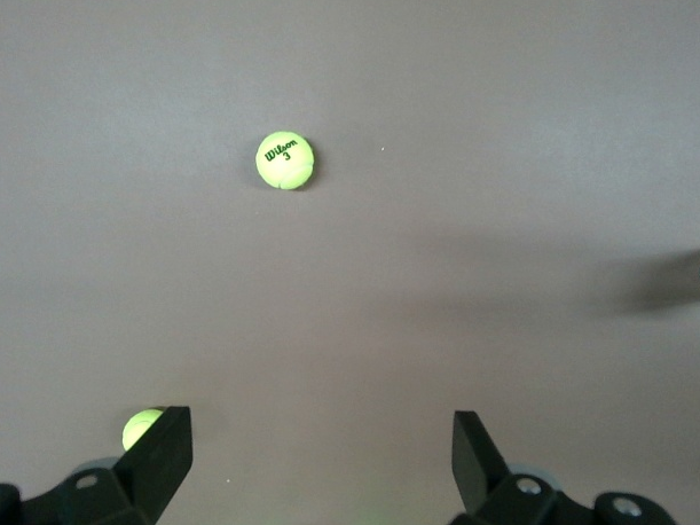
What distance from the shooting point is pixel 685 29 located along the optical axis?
0.547 m

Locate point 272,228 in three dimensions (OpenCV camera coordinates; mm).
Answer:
(-103, -45, 590)

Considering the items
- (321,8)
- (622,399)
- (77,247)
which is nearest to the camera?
(321,8)

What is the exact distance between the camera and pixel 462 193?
1.909ft

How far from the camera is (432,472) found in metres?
0.655

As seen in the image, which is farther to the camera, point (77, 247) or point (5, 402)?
point (5, 402)

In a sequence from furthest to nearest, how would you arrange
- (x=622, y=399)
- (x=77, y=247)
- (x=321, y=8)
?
(x=622, y=399)
(x=77, y=247)
(x=321, y=8)

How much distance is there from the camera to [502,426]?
64.1 centimetres

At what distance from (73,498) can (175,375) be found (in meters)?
0.571

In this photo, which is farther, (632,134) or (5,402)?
(5,402)

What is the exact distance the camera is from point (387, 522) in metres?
0.671

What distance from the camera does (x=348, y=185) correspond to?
580 mm

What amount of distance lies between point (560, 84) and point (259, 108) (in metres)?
0.382

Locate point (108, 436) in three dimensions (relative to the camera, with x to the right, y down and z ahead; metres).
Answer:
(-0.355, 0.255, 0.645)

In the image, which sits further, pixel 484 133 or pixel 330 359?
pixel 330 359

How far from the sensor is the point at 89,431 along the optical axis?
0.644 meters

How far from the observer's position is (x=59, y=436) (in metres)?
0.645

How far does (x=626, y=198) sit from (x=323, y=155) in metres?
0.403

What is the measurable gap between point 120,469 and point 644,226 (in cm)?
66.5

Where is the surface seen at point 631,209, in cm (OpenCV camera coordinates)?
(37.5, -7.1, 58.6)

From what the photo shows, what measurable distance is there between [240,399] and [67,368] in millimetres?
249

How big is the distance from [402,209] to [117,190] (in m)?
0.375

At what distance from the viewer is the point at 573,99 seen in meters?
0.561
